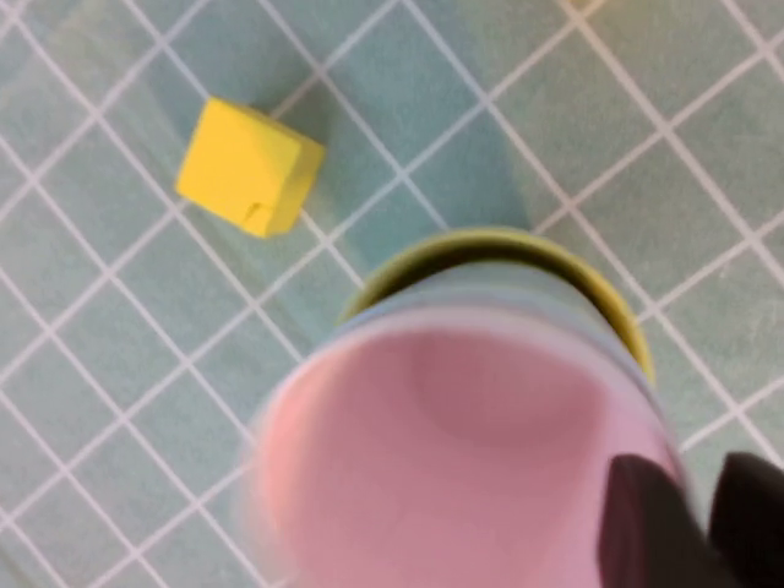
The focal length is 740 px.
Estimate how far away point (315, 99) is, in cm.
30.1
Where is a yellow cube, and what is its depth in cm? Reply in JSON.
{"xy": [249, 170], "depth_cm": 27.2}
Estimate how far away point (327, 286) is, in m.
0.316
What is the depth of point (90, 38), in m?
0.315
